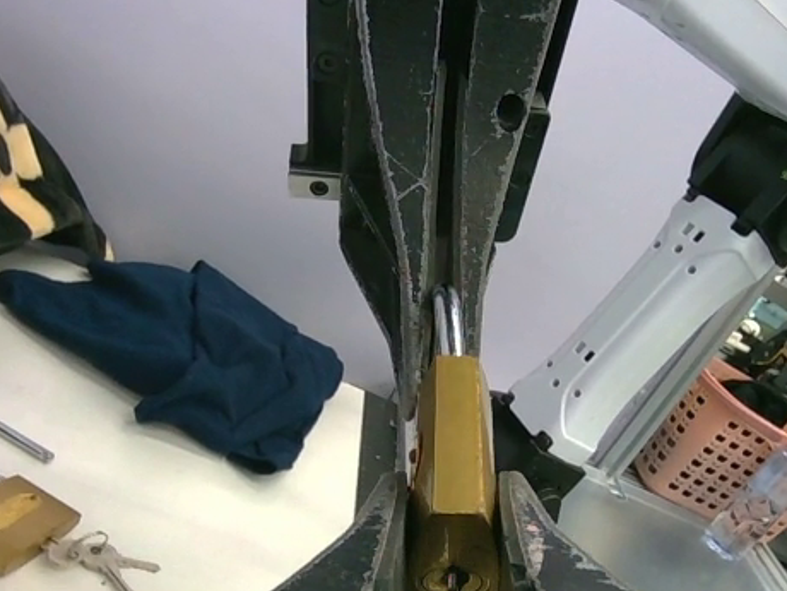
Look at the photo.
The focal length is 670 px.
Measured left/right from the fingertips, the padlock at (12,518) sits 25 centimetres left.
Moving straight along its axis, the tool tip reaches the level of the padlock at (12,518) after 10 centimetres.
